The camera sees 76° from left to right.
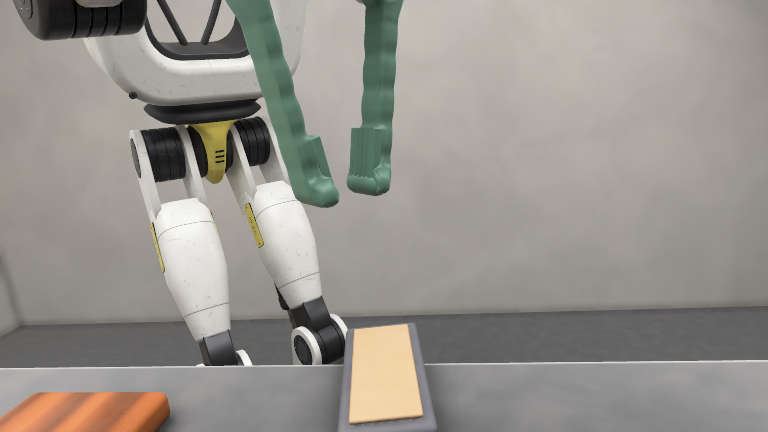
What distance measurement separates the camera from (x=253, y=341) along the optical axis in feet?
7.059

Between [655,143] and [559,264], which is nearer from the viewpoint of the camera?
[655,143]

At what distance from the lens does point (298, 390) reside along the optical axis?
37.5cm

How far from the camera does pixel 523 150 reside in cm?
200.2

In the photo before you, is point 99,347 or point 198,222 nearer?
point 198,222

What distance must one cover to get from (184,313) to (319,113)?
134.6 cm

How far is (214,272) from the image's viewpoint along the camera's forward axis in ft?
2.895

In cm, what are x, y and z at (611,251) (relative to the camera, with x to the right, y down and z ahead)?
(94.6, 14.8, 205.6)

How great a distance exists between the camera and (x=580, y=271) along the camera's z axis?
2095 millimetres

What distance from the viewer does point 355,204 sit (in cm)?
215.7

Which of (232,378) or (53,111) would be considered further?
(53,111)

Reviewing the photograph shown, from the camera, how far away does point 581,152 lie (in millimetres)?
1973

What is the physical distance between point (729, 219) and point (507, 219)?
85.8 centimetres

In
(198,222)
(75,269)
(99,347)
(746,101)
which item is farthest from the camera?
(75,269)

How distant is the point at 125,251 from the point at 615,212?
222.2cm

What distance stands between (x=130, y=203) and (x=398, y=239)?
49.76 inches

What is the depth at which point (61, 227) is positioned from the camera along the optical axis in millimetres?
2391

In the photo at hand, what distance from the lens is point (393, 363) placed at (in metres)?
0.353

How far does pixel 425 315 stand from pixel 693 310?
43.75 inches

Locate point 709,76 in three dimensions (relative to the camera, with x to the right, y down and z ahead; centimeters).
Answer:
(121.2, -51.9, 184.1)

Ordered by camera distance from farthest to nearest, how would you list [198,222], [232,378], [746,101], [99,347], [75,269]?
[75,269], [99,347], [746,101], [198,222], [232,378]

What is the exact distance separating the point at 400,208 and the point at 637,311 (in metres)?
1.089

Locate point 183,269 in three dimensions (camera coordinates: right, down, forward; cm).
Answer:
(-34.8, 9.3, 85.9)
